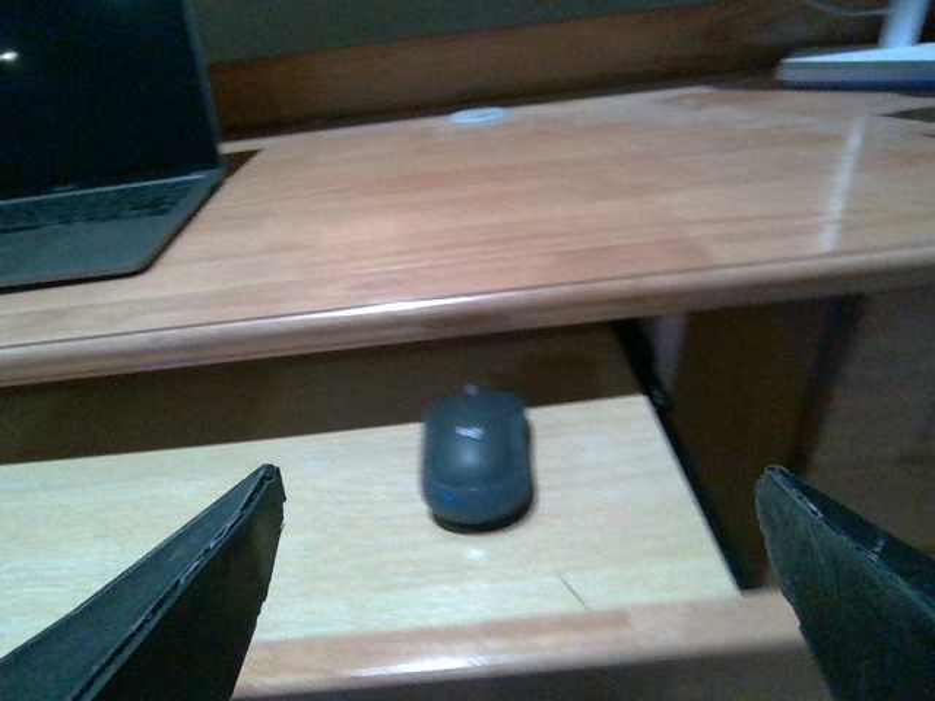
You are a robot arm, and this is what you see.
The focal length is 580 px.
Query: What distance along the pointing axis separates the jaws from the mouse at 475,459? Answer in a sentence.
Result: The mouse at 475,459 lies ahead of the gripper tips, along the gripper axis, by 13.7 cm.
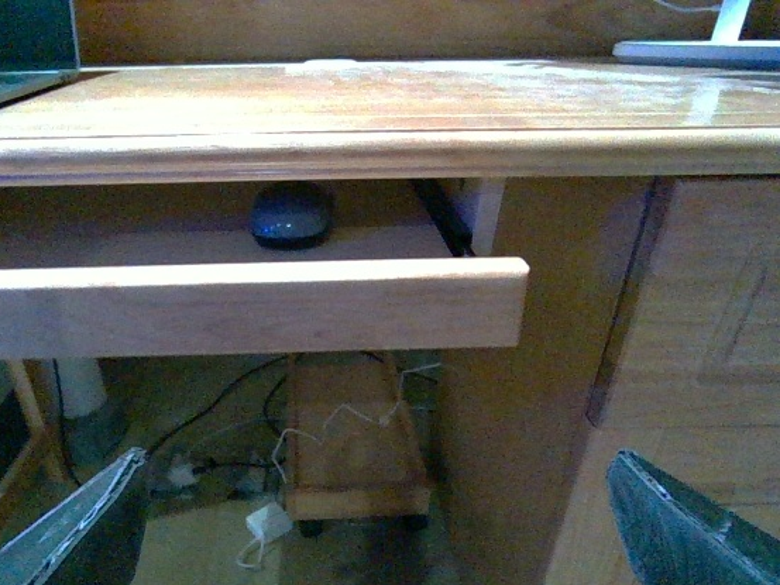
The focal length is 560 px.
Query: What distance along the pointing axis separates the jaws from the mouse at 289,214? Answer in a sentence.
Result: The mouse at 289,214 lies ahead of the gripper tips, along the gripper axis, by 24.8 cm.
